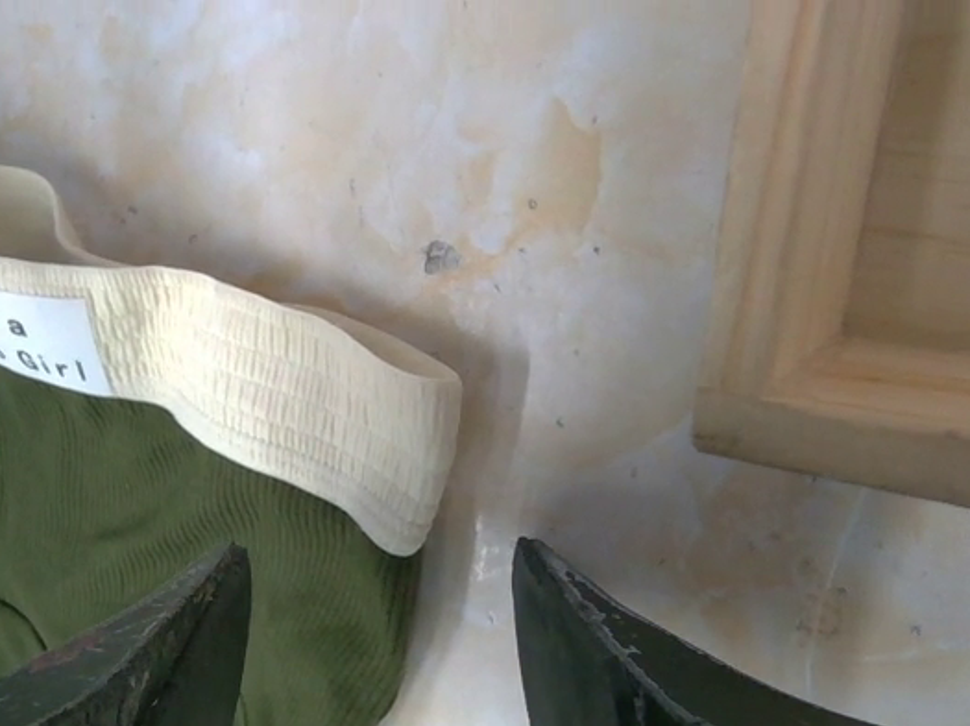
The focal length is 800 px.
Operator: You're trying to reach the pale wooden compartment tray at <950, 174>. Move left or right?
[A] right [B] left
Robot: [A] right
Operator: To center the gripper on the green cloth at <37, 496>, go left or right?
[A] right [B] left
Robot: [B] left
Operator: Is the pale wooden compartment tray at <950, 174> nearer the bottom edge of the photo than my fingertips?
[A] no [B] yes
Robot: [A] no
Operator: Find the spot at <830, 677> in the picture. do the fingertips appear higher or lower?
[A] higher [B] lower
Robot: [A] higher
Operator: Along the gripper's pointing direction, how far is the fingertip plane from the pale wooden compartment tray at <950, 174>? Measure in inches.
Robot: 0.4 in
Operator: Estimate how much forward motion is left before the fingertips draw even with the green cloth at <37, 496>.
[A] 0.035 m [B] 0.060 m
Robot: [B] 0.060 m
